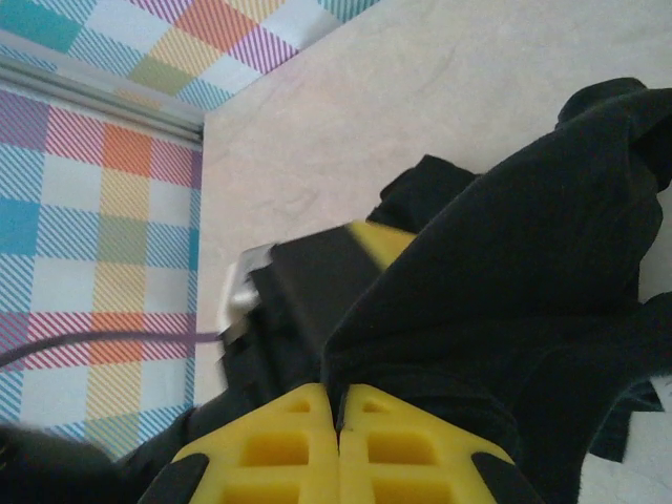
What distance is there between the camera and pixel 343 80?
1.854 feet

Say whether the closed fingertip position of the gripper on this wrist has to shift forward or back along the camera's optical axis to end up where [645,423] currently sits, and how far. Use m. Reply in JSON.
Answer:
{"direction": "forward", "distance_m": 0.211}

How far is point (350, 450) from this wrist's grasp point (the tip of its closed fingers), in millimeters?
30

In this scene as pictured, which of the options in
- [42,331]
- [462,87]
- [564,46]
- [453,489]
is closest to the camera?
[453,489]

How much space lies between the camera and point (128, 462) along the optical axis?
0.561 feet

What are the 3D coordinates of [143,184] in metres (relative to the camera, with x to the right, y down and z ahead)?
(-0.363, -0.134, 0.794)

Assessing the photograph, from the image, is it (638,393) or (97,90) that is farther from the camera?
(97,90)

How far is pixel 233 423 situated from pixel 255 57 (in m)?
0.687

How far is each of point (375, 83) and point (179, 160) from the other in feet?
1.649

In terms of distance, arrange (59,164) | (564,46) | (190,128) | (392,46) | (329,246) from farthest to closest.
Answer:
(190,128) > (59,164) > (392,46) > (564,46) > (329,246)

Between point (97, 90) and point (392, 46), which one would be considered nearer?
point (392, 46)

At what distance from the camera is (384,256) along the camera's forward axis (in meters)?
0.141

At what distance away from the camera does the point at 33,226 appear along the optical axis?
2.128ft

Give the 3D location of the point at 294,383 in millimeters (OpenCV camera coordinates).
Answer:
(-11, 41, 128)

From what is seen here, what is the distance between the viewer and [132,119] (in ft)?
2.562

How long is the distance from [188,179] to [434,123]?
58.4 centimetres

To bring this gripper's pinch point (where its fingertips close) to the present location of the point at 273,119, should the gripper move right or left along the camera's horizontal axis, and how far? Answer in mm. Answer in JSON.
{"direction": "left", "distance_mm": 95}

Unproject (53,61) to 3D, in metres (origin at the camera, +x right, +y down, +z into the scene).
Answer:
(-0.442, -0.305, 0.649)

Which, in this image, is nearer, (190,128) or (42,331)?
(42,331)

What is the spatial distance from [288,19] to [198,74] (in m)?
0.202

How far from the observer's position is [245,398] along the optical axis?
14.4 cm

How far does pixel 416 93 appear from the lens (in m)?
0.480

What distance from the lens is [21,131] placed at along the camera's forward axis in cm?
65.8

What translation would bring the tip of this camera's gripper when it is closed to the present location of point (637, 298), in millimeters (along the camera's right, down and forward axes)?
(225, -2, 208)

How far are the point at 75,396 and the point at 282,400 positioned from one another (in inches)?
28.62

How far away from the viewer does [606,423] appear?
308 millimetres
